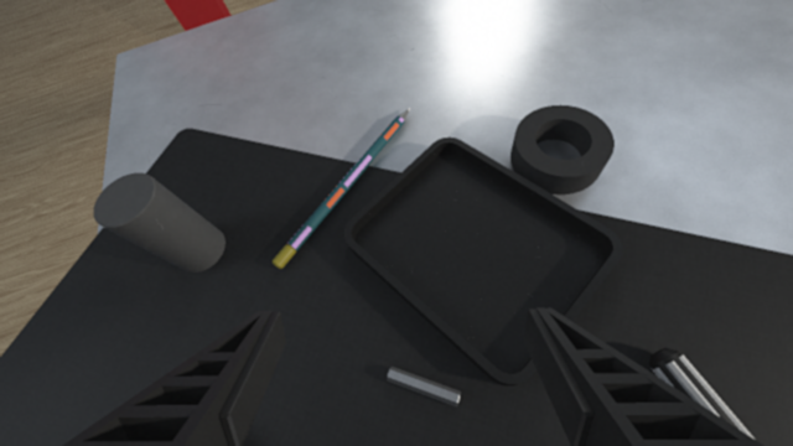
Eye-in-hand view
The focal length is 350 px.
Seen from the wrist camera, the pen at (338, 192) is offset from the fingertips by 1.6 inches to the left.
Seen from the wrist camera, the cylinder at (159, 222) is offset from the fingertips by 4.9 inches to the left.
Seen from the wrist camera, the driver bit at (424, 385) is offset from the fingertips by 0.4 inches to the right.
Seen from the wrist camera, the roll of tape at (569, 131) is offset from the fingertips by 4.2 inches to the right.
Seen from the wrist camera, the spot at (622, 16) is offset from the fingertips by 7.0 inches to the right.
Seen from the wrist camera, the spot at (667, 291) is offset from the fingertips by 5.4 inches to the right.
